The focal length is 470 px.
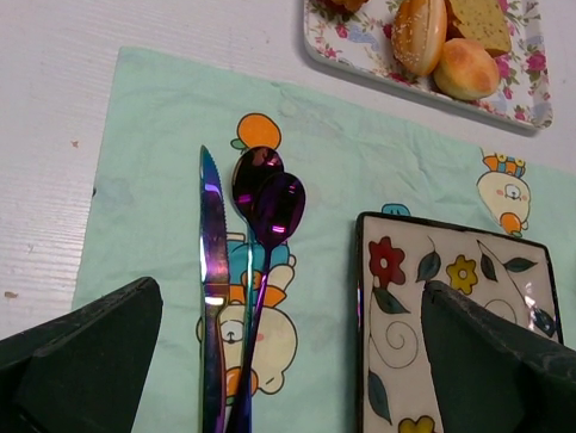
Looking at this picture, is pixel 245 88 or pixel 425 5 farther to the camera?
pixel 425 5

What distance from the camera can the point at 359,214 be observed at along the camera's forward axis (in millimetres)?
368

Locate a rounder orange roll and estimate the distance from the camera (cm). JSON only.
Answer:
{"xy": [464, 68], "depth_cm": 43.1}

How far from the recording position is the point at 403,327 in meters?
0.36

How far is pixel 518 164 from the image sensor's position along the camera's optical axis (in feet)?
1.58

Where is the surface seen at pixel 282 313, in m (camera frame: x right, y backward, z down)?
(-0.004, -0.338, 0.070)

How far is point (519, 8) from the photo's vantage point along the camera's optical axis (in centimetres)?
55.4

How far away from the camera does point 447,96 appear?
0.45 m

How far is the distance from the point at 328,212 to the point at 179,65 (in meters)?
0.16

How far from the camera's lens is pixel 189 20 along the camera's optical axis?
0.38 m

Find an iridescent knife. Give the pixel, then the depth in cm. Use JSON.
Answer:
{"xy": [212, 304], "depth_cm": 32.0}

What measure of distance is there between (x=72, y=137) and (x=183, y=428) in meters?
0.20

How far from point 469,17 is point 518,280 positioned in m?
0.27

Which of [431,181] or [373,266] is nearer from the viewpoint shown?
[373,266]

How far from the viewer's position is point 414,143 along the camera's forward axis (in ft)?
1.42

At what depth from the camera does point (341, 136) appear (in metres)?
0.40

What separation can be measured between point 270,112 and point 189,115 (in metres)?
0.07

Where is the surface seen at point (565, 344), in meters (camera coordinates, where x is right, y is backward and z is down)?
(0.270, -0.436, 0.124)
